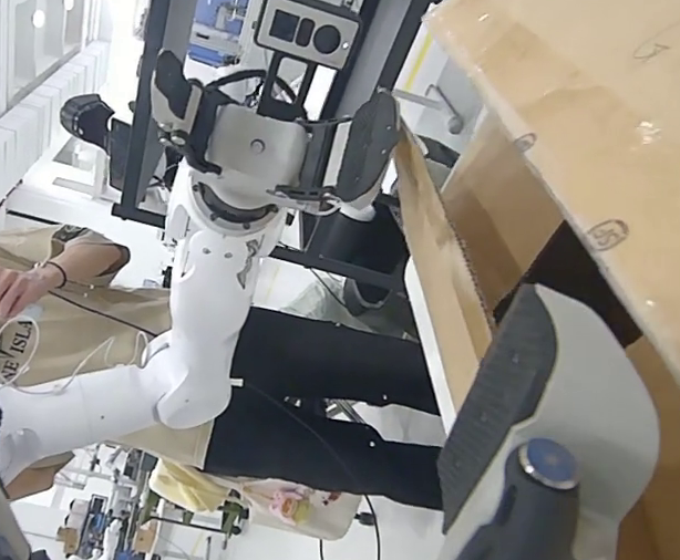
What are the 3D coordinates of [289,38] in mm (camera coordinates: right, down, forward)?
(-33, -153, 342)

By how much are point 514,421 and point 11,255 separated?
3.453 ft

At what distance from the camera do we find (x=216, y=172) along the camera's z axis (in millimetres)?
306

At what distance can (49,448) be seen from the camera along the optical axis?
58.2cm

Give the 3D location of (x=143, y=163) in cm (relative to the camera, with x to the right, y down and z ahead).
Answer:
(-31.9, -17.8, 82.9)

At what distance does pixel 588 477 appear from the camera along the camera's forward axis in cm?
8.0

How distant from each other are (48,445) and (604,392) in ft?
2.115

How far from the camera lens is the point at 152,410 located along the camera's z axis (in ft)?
1.996

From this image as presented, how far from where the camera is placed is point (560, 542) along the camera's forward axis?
71 millimetres

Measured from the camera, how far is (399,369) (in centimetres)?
107.1

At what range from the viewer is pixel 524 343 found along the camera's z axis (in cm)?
9.4

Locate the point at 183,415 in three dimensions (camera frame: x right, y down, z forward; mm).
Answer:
(-185, 168, 614)

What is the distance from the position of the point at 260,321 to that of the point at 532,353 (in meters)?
0.971

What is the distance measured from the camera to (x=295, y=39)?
1.123ft

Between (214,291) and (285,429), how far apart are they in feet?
1.655

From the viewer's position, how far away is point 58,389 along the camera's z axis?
1.922ft

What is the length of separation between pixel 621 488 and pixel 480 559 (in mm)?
26
